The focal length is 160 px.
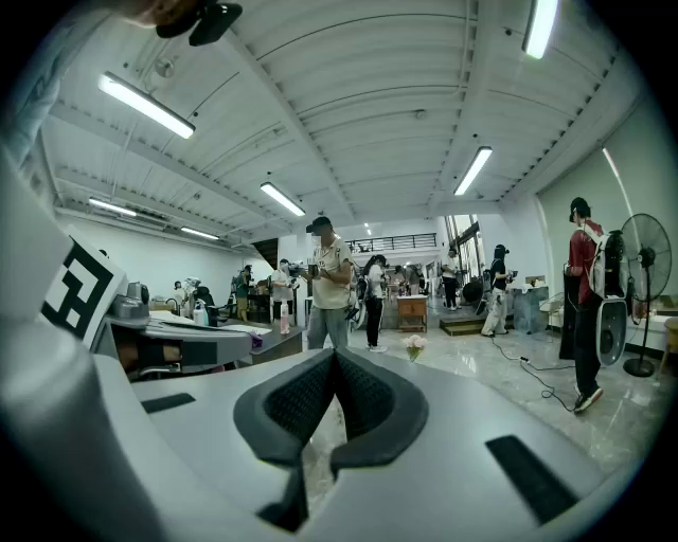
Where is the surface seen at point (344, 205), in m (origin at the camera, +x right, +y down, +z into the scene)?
(0.136, -1.269, 3.134)

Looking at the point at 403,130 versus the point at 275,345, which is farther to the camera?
the point at 403,130

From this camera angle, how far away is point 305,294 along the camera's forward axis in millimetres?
3951

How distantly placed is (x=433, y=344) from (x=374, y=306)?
1219mm

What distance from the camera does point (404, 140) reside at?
162.4 centimetres

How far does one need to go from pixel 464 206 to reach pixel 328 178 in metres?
3.165

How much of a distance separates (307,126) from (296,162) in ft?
2.104

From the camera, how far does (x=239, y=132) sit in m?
1.353

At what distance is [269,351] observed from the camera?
0.687 metres

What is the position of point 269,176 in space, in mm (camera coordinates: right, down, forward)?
(-1100, -1476, 2251)

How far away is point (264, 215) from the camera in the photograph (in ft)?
11.105

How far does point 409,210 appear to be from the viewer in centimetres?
350.3

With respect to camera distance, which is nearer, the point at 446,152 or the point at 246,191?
the point at 446,152

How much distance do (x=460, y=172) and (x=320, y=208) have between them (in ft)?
9.295

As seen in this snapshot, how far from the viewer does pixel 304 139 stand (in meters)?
1.491

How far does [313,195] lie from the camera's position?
9.626 feet

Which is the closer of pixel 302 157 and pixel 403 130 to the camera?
pixel 403 130
